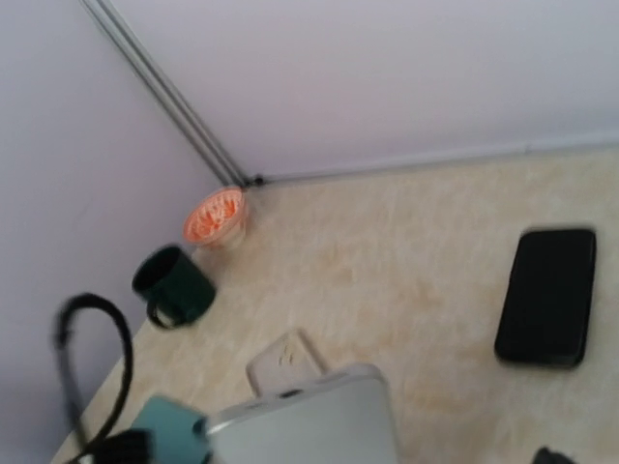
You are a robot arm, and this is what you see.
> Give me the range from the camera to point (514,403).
36.5 cm.
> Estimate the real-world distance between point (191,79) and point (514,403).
68.7 cm.
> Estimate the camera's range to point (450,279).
49.4 cm.
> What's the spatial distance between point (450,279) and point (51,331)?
56.6 cm.
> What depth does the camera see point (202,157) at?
90.4 cm.
